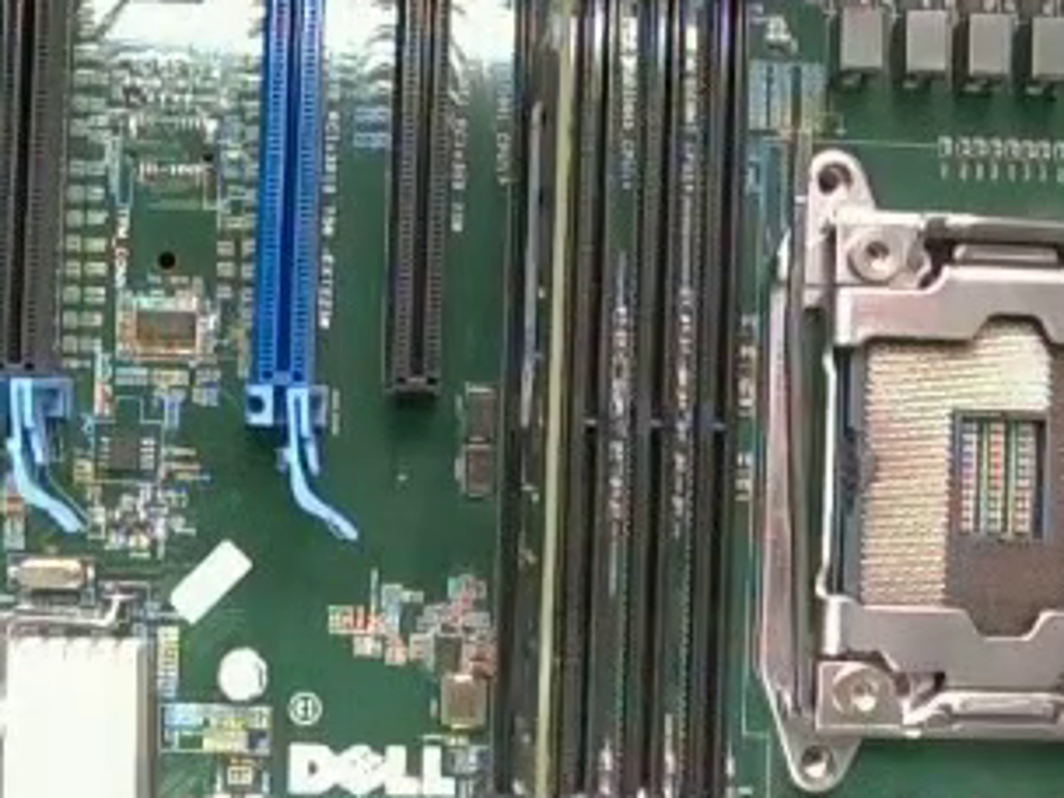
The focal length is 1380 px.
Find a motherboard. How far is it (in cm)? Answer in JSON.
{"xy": [554, 110], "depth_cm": 22.1}
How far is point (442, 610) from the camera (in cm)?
22.1
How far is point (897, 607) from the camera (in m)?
0.221
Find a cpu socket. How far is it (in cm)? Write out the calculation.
Location: (988, 460)
Endpoints: (993, 738), (998, 217)
Apparent size = sqrt((998 - 993)**2 + (738 - 217)**2) = 521 px
True size ~ 8.4 cm
Depth = focal length * true size / apparent size = 1380 * 8.4 / 521 = 22.2 cm
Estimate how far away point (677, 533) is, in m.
0.221
